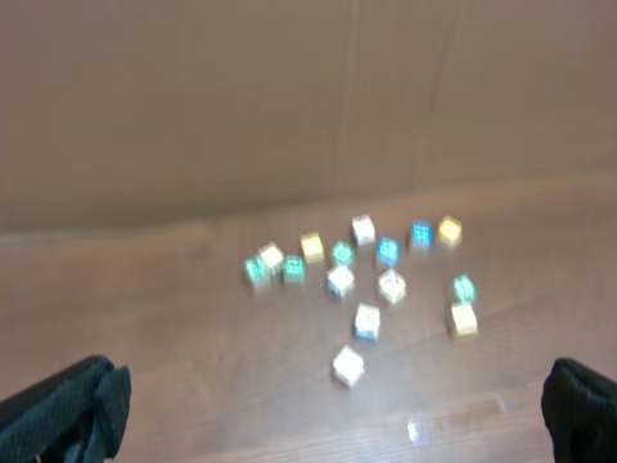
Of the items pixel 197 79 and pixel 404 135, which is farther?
pixel 404 135

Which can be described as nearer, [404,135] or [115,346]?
[115,346]

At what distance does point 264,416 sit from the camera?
531 mm

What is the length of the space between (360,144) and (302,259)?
0.679ft

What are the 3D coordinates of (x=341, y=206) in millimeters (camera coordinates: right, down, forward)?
(59, -45, 750)

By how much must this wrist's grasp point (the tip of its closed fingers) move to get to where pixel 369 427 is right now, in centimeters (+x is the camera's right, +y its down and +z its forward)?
(7.5, 21.3, 42.7)

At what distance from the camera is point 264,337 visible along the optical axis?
59.6cm

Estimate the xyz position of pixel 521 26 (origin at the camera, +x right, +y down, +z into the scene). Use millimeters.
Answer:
(290, -280, 558)

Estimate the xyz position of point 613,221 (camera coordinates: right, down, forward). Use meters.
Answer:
(0.550, -0.017, 0.731)

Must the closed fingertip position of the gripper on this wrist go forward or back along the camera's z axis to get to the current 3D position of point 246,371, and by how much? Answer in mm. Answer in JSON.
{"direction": "forward", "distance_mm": 471}

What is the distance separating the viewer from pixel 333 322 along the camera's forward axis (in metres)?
0.61

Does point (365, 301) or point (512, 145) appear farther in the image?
point (512, 145)

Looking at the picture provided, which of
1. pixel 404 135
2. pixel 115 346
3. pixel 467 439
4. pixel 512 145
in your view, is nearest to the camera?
pixel 467 439

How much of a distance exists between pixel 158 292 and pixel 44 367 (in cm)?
17.3

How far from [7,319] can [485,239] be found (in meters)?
0.75

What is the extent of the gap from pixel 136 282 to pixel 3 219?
0.27m

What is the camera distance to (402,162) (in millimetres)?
722

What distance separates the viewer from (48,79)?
1.713 ft

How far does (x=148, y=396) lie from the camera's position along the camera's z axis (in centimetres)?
54.5

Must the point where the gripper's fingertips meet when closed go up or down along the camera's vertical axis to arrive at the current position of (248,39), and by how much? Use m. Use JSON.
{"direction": "up", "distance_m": 0.269}

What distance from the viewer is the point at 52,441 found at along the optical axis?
7.9 cm

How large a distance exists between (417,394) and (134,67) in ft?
1.82

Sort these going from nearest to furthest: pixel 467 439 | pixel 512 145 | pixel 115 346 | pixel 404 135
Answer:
1. pixel 467 439
2. pixel 115 346
3. pixel 404 135
4. pixel 512 145

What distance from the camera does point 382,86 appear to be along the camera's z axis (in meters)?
0.59

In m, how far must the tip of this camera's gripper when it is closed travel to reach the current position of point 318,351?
0.51

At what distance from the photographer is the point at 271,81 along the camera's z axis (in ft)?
1.84

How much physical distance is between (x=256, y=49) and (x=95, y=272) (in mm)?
420
